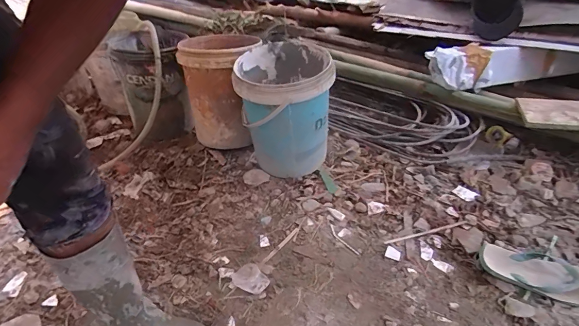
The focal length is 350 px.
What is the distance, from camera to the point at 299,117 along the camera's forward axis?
1.04 metres

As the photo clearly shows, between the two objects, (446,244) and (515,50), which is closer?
(446,244)

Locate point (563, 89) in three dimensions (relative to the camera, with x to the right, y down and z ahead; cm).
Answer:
(106.9, -28.5, 138.3)

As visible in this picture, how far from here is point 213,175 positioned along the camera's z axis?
49.00 inches

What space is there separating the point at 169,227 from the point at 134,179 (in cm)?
27.0

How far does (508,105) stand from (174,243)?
1.23 m

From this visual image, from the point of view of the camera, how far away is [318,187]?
3.832 feet

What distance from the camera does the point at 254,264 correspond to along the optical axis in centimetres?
93.1

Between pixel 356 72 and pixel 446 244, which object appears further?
pixel 356 72

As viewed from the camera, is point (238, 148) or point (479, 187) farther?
point (238, 148)

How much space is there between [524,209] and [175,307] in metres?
1.04

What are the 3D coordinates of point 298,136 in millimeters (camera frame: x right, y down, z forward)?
(27, -83, 1094)

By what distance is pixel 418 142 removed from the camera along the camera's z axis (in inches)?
50.64

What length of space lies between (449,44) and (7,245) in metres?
1.75

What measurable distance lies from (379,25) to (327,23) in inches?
18.76

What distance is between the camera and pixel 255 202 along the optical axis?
1139mm

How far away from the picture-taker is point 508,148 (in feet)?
4.49

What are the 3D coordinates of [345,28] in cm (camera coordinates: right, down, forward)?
(30.8, -74.2, 195.9)

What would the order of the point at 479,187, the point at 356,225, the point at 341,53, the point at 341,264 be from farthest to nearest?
1. the point at 341,53
2. the point at 479,187
3. the point at 356,225
4. the point at 341,264

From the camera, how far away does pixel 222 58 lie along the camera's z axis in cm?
114.3

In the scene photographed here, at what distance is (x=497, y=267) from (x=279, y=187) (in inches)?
26.06

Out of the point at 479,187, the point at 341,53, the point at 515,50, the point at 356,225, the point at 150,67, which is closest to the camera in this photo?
the point at 356,225

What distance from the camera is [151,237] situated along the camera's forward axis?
3.366ft
